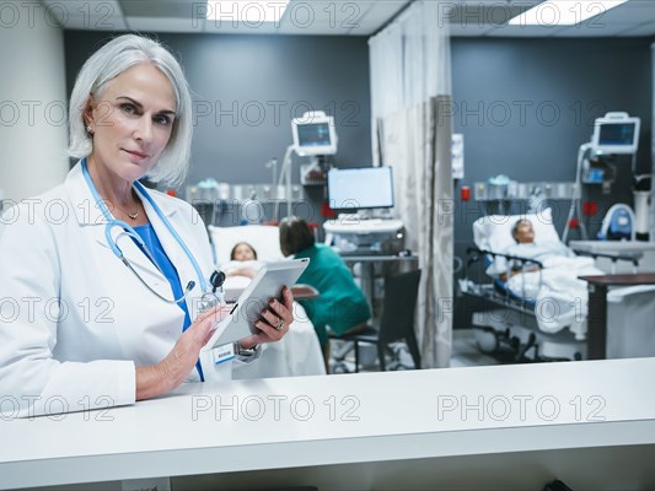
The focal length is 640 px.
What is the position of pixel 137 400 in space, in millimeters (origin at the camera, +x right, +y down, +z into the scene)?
(-337, 275, 1131)

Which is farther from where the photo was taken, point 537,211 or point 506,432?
point 537,211

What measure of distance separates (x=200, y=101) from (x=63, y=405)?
16.3 feet

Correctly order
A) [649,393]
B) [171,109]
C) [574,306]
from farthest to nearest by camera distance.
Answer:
[574,306], [171,109], [649,393]

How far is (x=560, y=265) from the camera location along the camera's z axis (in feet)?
16.0

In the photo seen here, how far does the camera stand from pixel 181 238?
4.92ft

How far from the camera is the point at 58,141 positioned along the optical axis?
526 centimetres

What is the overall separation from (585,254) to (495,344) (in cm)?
143

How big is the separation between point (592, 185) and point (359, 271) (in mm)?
2471

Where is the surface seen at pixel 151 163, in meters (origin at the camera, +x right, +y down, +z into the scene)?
(-0.39, -0.18, 1.44)

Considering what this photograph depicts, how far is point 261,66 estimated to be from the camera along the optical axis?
5.82m

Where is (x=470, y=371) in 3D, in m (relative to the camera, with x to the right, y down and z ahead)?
(0.29, 0.26, 1.33)

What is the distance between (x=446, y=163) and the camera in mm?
4325

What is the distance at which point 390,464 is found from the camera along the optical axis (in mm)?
1248

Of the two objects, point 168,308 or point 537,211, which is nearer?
point 168,308

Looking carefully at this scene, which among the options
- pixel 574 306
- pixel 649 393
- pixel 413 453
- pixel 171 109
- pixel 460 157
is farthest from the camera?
pixel 460 157

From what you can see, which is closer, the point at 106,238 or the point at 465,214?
the point at 106,238

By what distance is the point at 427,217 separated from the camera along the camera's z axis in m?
4.46

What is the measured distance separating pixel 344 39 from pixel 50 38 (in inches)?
99.2

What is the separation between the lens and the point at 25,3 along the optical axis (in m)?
4.27

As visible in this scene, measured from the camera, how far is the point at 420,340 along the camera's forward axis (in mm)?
4572

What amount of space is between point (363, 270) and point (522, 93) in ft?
7.58

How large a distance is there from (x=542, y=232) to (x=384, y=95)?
1799mm
